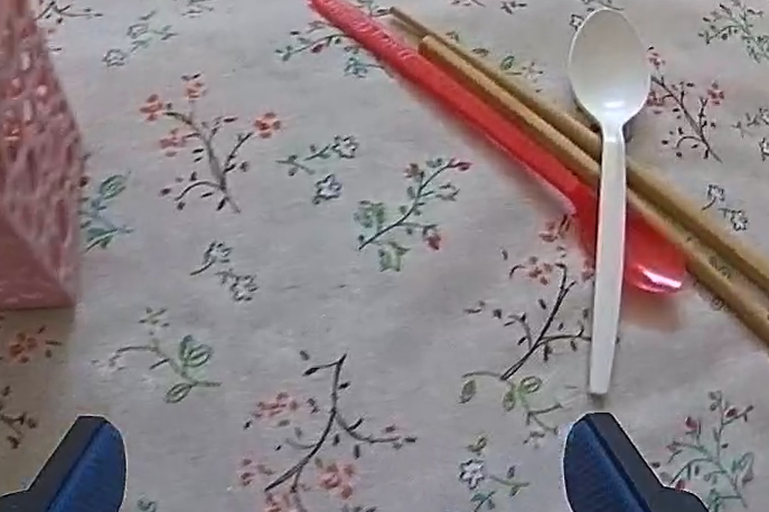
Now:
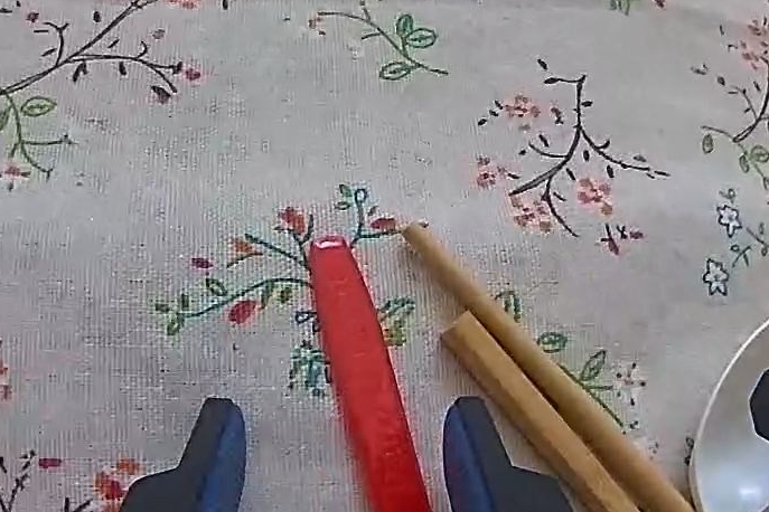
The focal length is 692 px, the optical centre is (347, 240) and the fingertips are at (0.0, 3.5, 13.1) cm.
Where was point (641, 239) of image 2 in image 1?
[526, 7]
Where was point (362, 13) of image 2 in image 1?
out of view
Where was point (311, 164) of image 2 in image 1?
out of view
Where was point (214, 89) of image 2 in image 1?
out of view
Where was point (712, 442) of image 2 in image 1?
[580, 82]
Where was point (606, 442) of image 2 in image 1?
[521, 93]
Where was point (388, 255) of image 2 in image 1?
[386, 22]
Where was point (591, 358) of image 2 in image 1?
[504, 59]
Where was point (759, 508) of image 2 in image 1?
[627, 115]
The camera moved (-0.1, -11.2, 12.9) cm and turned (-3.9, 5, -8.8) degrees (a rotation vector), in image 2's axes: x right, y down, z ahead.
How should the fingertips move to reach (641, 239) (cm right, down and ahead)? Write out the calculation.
In image 1: (526, 7)
Lens distortion: too large to triangulate
Depth ≈ 16.1 cm
Right of the camera ≈ 7.3 cm
Down from the camera ≈ 0.0 cm
From the fingertips = (right, down, depth) − fingertips = (7.3, 0.0, 16.1) − (0.0, 3.5, 13.1) = (7.3, -3.5, 3.0) cm
Between the fingers? no
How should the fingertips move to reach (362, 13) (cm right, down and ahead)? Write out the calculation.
In image 1: out of view, so can't triangulate
Depth ≈ 16.9 cm
Right of the camera ≈ 0.4 cm
Down from the camera ≈ -5.8 cm
From the fingertips = (right, down, depth) − fingertips = (0.4, -5.8, 16.9) − (0.0, 3.5, 13.1) = (0.4, -9.3, 3.8) cm
Between the fingers? no
